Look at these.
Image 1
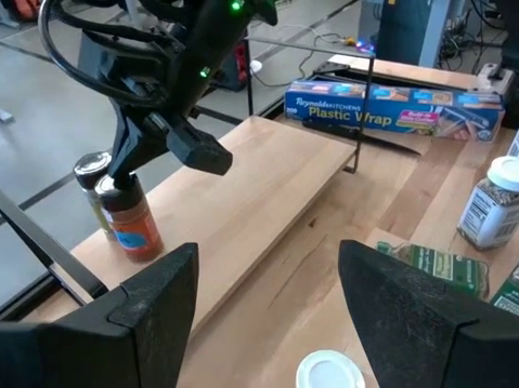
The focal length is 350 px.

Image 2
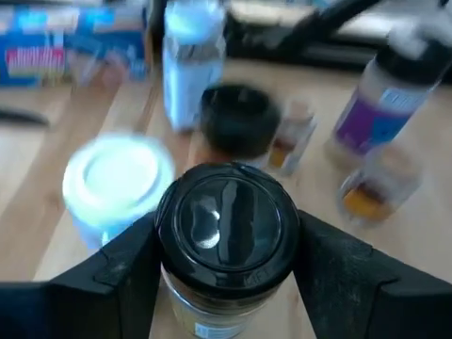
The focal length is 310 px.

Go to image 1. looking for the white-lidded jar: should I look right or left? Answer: Right
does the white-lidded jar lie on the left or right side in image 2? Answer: Left
